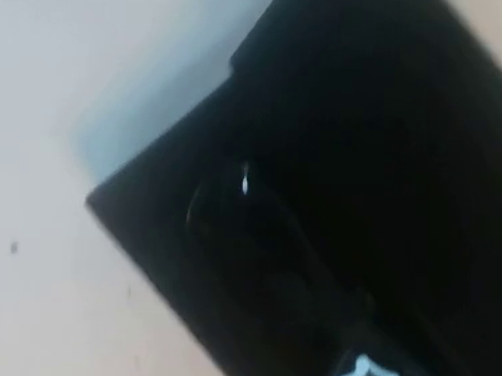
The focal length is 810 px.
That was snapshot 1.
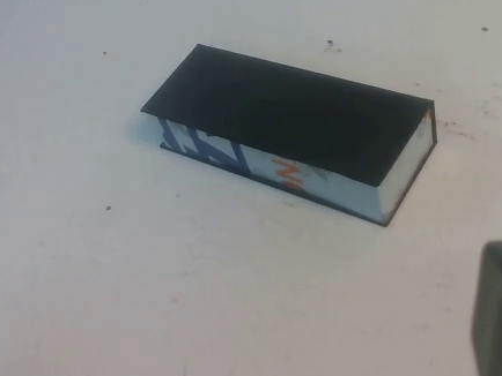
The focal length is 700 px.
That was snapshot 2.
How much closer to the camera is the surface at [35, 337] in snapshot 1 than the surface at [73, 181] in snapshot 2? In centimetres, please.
18.7

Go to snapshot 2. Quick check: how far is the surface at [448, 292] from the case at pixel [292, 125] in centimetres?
13.2

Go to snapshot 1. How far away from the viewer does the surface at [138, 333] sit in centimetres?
30.9

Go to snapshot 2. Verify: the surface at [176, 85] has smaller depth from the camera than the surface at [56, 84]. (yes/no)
yes

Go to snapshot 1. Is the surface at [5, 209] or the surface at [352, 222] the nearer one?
surface at [352, 222]

